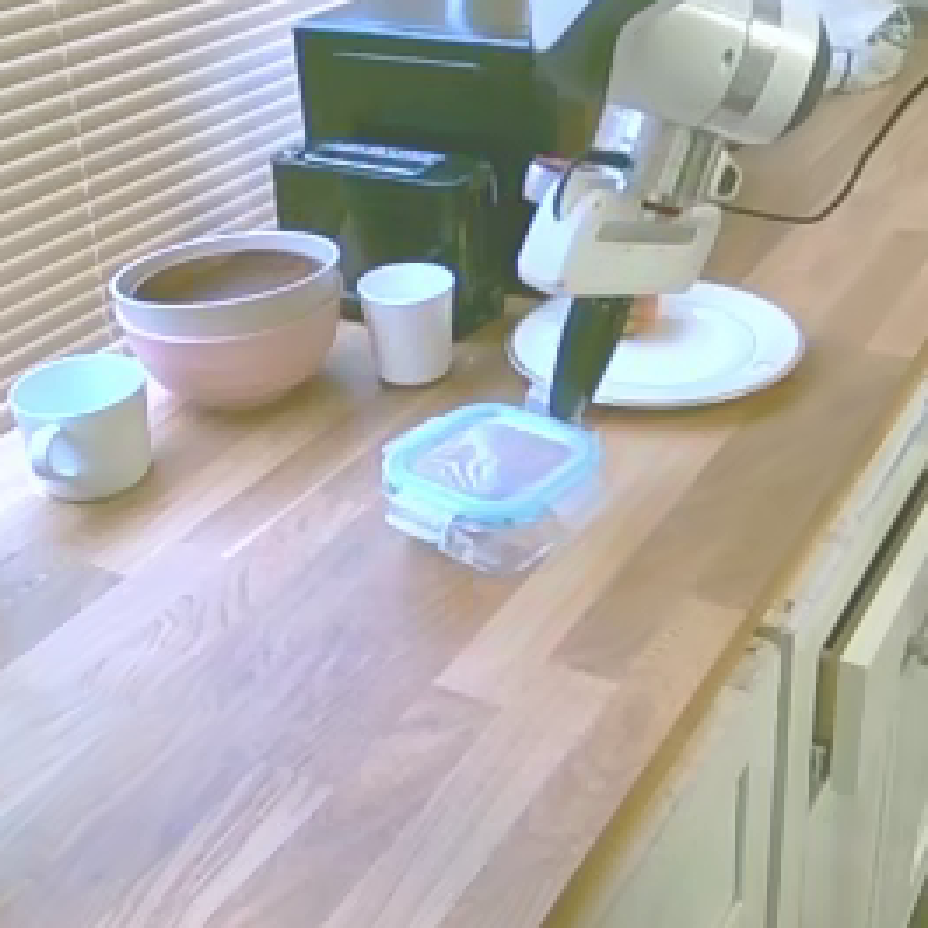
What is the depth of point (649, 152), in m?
0.898
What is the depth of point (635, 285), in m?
0.958
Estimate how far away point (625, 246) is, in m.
0.927
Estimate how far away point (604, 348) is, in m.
0.975
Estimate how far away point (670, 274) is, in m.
0.992
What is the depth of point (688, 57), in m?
0.784
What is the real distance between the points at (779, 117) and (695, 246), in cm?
20.3
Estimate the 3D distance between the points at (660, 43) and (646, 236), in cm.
19.4
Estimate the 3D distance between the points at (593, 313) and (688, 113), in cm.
18.5
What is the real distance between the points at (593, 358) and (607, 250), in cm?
9.2
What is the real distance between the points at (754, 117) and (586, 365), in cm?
23.0
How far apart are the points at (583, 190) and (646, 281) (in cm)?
11.9
